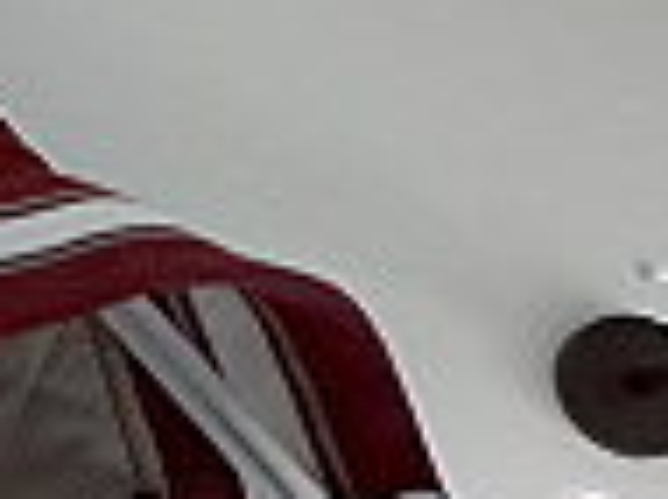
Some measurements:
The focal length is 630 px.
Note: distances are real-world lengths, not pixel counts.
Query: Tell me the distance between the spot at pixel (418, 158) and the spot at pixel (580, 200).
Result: 6.2 centimetres
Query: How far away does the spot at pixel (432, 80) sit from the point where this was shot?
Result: 25.6 centimetres
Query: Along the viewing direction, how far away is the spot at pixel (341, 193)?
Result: 24.0 centimetres
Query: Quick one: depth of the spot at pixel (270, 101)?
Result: 24.5 centimetres
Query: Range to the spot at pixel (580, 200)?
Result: 25.1 centimetres
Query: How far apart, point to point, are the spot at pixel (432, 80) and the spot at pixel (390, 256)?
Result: 7.4 centimetres
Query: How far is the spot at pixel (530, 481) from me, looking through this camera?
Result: 22.4 centimetres
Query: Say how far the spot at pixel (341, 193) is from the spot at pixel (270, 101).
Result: 4.6 centimetres
